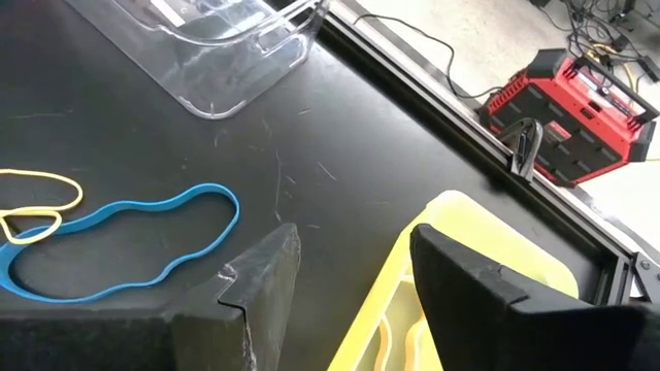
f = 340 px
Depth of the yellow-green basket at pixel [469, 232] from the viewer?
(A) 0.261 m
(B) 0.054 m
(C) 0.119 m
Answer:
(A) 0.261 m
Give an estimate of the distance between point [558, 139] and the yellow-green basket at pixel [469, 232].
(A) 0.871 m
(B) 1.404 m
Answer:
(B) 1.404 m
What's the range from the camera to point [597, 102]?
(A) 1.235 m
(B) 0.816 m
Answer:
(A) 1.235 m
Who is nearer to the camera, point [385, 105] or point [558, 139]?
(A) point [558, 139]
(B) point [385, 105]
Answer:
(B) point [385, 105]
Out of point [588, 261] and point [257, 214], which one is the farther away?
(A) point [257, 214]
(B) point [588, 261]
Answer:
(B) point [588, 261]
Assess if point [453, 289] is at a larger distance from the camera than point [645, 140].
(A) Yes
(B) No
Answer:
(B) No
How long would a straight line from point [645, 140] to point [453, 289] be?
(A) 1.111 m
(B) 0.763 m
(C) 1.618 m
Answer:
(C) 1.618 m
